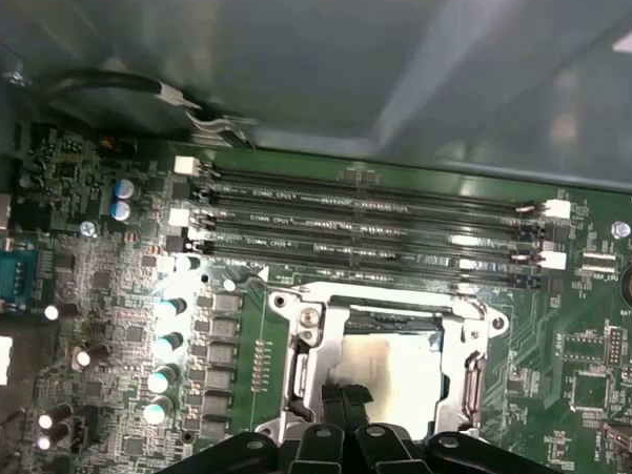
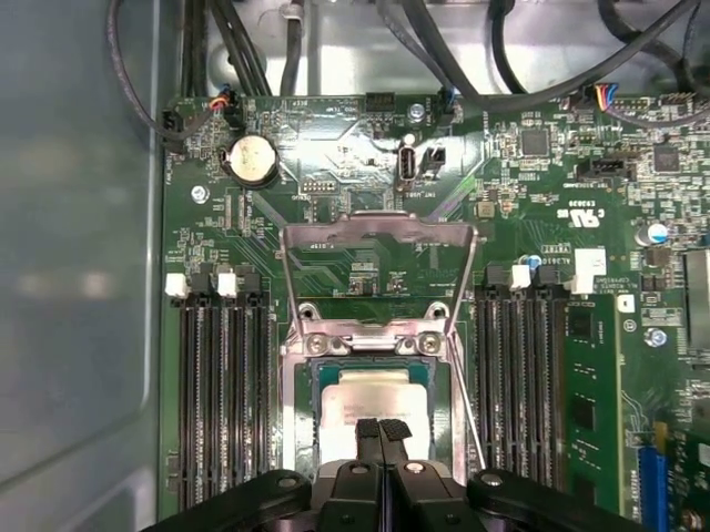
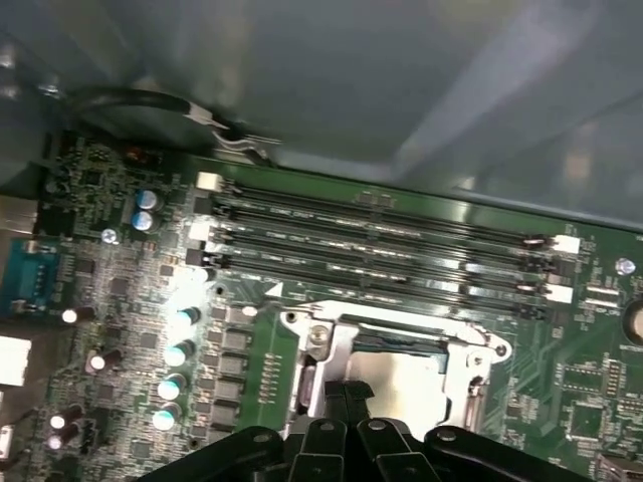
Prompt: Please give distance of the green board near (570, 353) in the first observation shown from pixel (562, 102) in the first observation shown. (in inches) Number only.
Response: 4.9

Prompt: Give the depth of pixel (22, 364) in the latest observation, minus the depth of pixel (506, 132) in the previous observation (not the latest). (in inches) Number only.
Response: -2.1

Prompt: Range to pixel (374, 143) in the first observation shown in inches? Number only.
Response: 6.5

